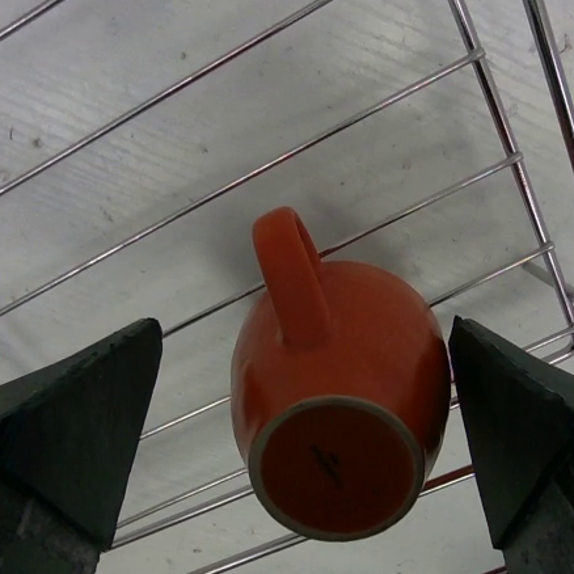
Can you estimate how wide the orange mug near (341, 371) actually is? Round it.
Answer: 0.06 metres
